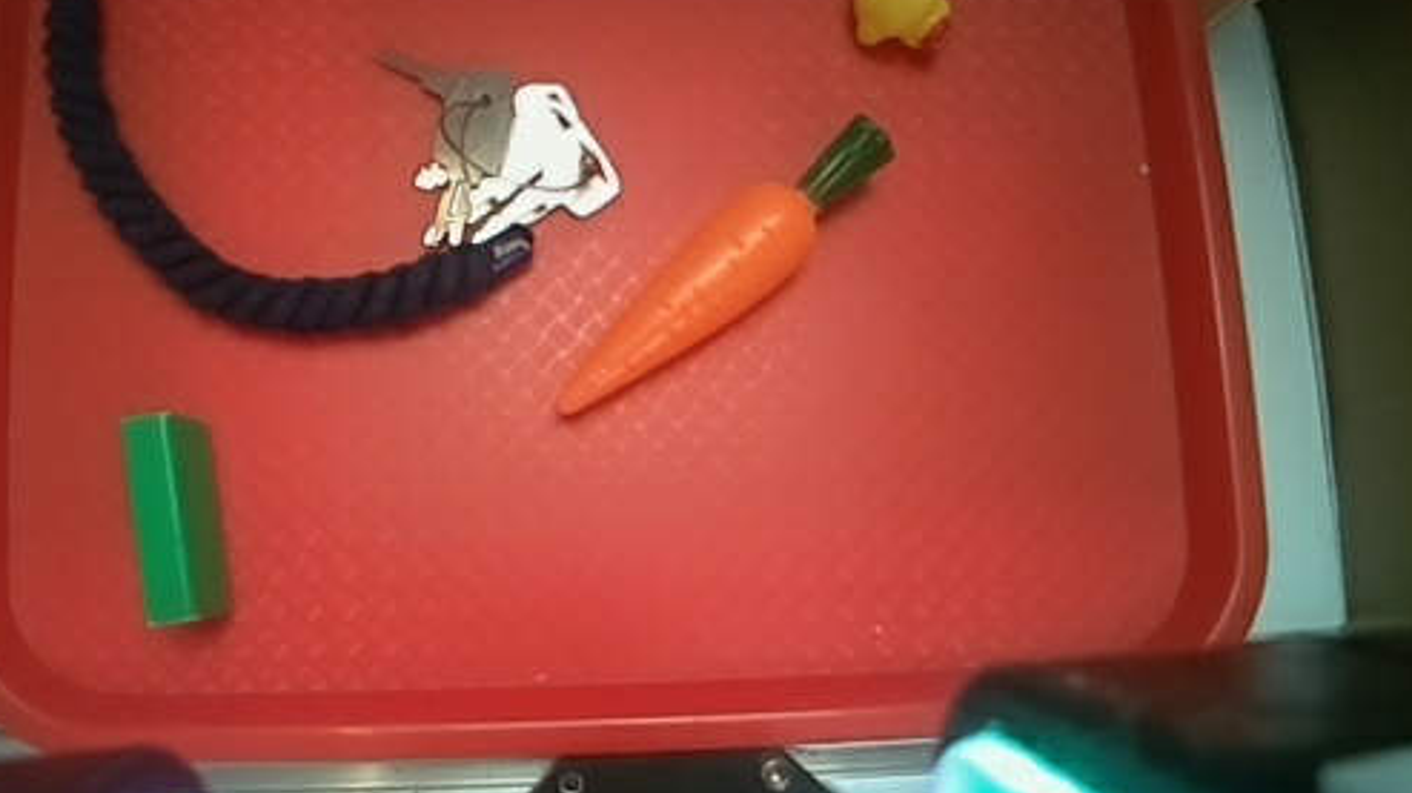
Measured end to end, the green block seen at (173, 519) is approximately 6.1 centimeters.
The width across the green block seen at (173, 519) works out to 2.4 centimeters.
